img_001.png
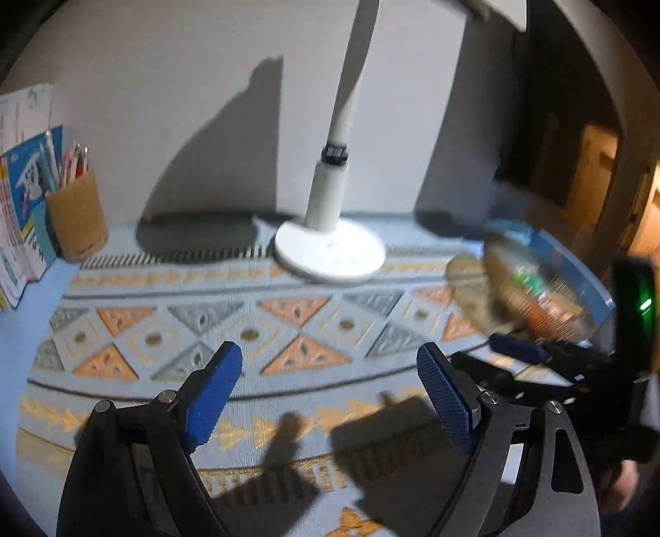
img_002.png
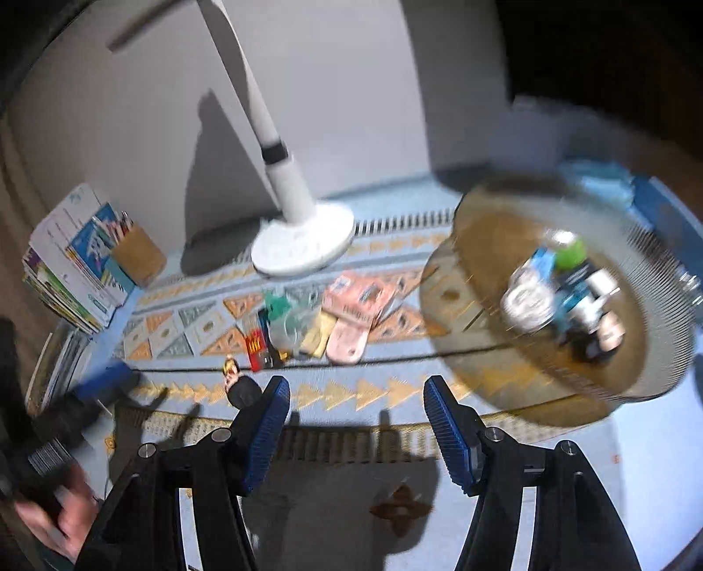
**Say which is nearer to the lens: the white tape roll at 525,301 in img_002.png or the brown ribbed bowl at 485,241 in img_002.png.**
The white tape roll.

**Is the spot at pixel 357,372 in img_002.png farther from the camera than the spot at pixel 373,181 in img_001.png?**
No.

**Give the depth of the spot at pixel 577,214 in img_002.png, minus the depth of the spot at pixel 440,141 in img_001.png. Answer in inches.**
-6.3 inches.

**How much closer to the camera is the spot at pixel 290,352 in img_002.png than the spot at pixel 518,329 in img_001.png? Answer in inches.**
1.7 inches.

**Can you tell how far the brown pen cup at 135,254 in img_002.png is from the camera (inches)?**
Around 16.5 inches.

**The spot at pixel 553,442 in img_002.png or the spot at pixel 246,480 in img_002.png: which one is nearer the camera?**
The spot at pixel 246,480 in img_002.png.

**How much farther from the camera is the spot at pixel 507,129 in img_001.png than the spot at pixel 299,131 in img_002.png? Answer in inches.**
2.4 inches.

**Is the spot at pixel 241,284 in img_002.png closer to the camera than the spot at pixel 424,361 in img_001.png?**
No.

